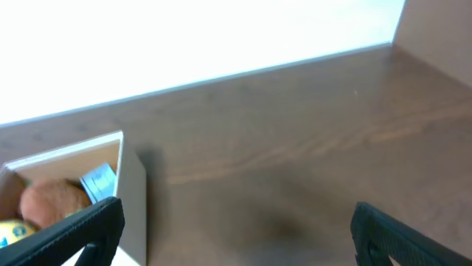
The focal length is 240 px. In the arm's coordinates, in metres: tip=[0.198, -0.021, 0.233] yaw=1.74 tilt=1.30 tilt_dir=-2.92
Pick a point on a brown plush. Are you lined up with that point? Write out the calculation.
Brown plush: pixel (53, 199)
Spot straight below the gripper: below the picture
Error right in the picture ~ -0.285 m
Error up in the picture ~ 0.141 m
Picture right, in the arm's axes = (cos(yaw), sin(yaw)) = (cos(1.74), sin(1.74)) = (-0.168, 0.986)
Picture up, in the arm's axes = (-sin(yaw), cos(yaw)) = (-0.986, -0.168)
Move = error right * picture right + error up * picture up = -0.285 * (-0.168, 0.986) + 0.141 * (-0.986, -0.168) = (-0.091, -0.305) m
Goal = tip + move = (0.198, -0.021) + (-0.091, -0.305) = (0.107, -0.326) m
Distance to move = sqrt((-0.091)**2 + (-0.305)**2) = 0.318 m
Lined up (within 0.02 m)? 0.318 >= 0.02, so no
